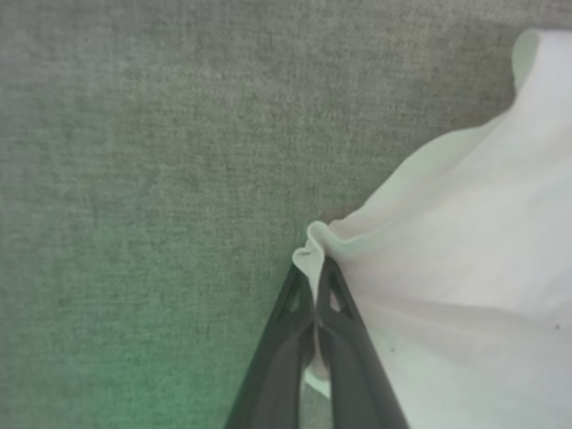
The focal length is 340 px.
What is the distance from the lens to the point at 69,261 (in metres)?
0.087

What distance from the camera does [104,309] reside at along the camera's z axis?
3.53 inches

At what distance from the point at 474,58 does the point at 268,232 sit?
0.069m

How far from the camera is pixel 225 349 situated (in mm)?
93

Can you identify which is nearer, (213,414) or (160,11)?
(160,11)

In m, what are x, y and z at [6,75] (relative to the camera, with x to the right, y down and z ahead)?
(-0.064, -0.032, 0.079)

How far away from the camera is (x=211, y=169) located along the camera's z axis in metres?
0.083

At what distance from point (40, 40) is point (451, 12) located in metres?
0.097

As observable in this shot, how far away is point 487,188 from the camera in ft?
0.277

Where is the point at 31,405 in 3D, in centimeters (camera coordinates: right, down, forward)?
(-6.9, 5.2, 9.4)

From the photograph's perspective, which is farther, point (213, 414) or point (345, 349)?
point (213, 414)

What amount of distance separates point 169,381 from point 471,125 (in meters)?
0.106

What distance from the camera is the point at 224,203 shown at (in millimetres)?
84

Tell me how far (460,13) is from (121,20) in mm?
81

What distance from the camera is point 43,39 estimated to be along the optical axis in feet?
0.255

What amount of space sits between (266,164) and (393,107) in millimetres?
35

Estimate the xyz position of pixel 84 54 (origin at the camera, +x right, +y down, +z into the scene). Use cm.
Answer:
(-4.6, -3.6, 7.8)

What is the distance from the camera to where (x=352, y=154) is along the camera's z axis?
0.272 ft

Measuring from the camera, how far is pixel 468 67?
0.262 ft

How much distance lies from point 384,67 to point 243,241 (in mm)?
56
